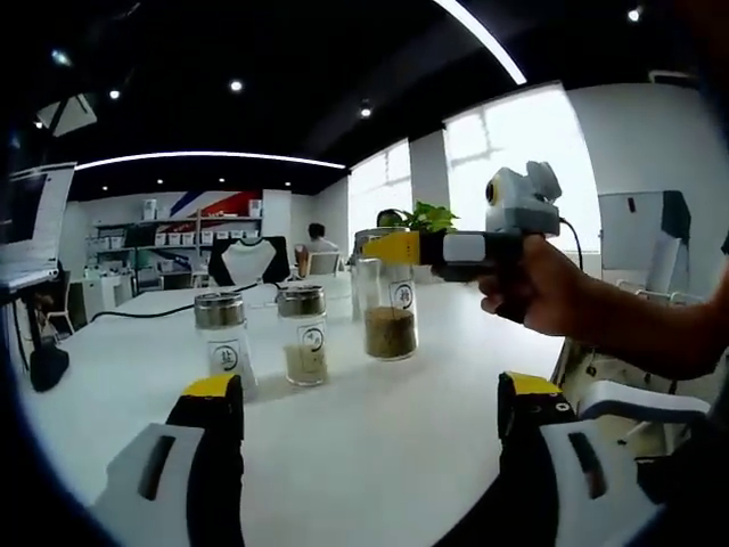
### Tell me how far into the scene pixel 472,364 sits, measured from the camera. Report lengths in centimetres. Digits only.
23

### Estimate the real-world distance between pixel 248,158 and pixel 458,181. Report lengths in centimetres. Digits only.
382

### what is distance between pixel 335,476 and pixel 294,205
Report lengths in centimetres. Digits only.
563

